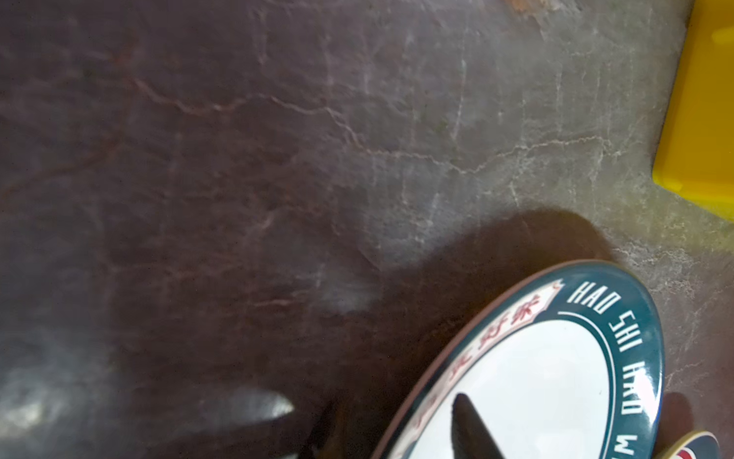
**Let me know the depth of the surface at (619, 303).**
Close to 12.0 centimetres.

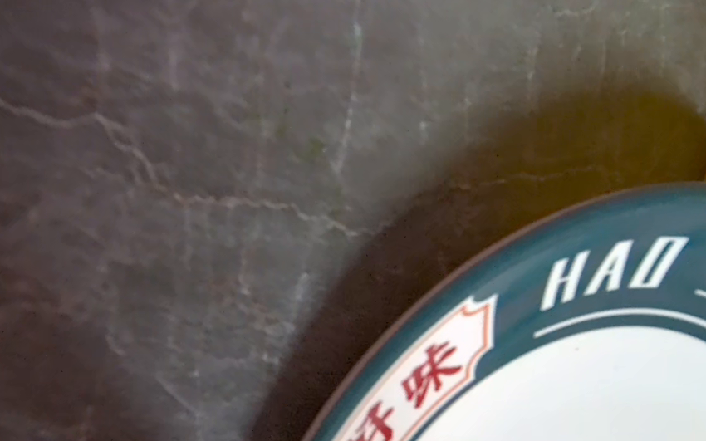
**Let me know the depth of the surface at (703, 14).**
Close to 17.0 centimetres.

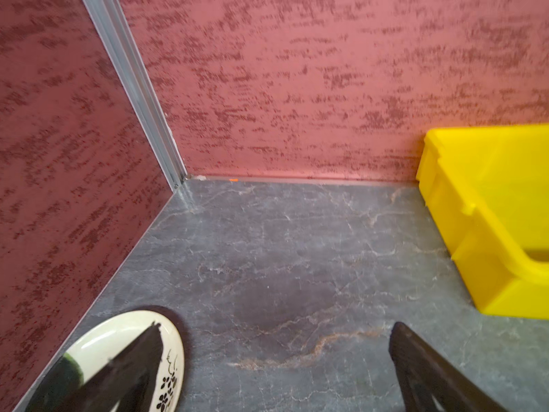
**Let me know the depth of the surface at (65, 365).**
Close to 25.5 centimetres.

